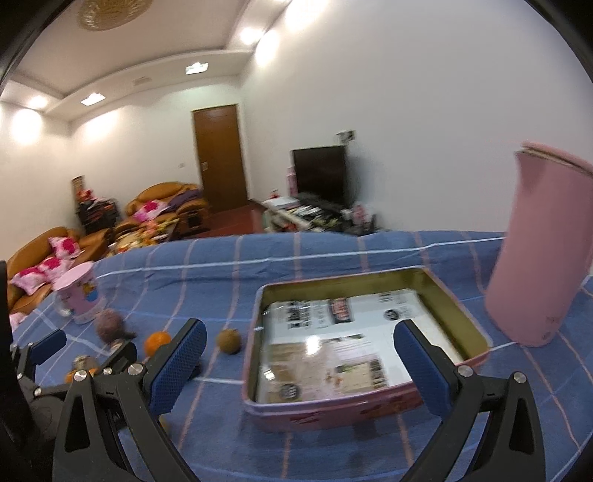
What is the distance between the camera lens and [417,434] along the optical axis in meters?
0.117

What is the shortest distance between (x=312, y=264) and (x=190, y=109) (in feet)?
14.659

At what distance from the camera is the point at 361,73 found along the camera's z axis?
1.124m

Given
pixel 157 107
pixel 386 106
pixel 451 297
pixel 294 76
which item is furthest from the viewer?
pixel 157 107

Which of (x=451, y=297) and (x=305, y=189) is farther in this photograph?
(x=305, y=189)

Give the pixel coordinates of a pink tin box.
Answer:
[356, 412]

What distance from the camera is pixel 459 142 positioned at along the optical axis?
0.779 meters

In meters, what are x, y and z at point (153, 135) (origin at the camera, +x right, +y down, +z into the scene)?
(-2.615, -2.160, 3.083)

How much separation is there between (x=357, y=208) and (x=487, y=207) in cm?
87.2

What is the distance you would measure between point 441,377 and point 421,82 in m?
1.341

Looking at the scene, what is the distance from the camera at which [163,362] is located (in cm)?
6.8

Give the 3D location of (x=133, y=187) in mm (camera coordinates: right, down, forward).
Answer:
(-2982, -1239, 3197)

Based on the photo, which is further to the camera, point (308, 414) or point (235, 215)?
point (235, 215)

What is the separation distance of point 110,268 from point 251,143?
3833 mm

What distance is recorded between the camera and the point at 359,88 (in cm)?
120.8

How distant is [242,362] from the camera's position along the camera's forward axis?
21.0 centimetres

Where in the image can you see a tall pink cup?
(541,252)

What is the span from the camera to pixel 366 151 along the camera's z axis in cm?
138.5

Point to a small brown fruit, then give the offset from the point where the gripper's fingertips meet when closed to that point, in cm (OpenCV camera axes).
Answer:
[228,341], offset (-7.4, 5.3, 8.8)

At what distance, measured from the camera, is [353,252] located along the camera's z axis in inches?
11.92
